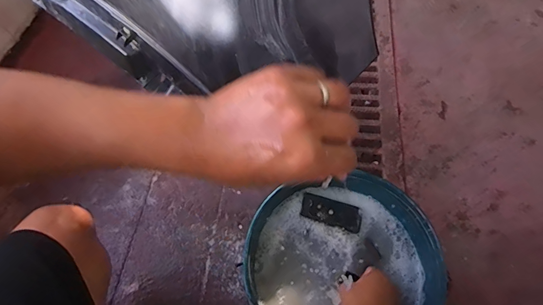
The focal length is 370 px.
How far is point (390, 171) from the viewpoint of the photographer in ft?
3.297

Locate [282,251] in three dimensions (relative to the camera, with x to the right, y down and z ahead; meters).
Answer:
(0.019, 0.172, 0.641)

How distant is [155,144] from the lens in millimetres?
274

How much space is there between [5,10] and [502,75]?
1.754 metres

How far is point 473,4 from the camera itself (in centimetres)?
141.4

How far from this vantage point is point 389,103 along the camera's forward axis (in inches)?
44.27

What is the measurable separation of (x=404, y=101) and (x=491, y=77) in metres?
0.345

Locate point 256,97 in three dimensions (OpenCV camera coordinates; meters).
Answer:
(-0.011, -0.041, 0.278)

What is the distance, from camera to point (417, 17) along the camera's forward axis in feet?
4.425

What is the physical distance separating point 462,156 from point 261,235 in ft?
2.274

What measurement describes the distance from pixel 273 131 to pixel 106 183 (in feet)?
2.976

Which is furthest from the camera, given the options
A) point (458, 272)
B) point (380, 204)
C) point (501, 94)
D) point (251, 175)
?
point (501, 94)

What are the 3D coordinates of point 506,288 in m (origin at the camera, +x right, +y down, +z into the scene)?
(0.518, 0.299, 0.818)

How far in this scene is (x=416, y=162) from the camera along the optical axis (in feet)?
3.320

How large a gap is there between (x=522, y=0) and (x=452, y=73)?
56.5cm

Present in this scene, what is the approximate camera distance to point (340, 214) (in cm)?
65.8

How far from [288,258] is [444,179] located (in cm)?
58.2

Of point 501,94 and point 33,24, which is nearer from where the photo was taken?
point 501,94

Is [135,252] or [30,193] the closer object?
[135,252]

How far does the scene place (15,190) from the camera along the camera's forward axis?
1019mm

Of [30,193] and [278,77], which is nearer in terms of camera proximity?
[278,77]

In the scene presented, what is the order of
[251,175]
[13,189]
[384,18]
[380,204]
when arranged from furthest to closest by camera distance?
1. [384,18]
2. [13,189]
3. [380,204]
4. [251,175]

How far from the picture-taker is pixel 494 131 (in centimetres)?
109.2
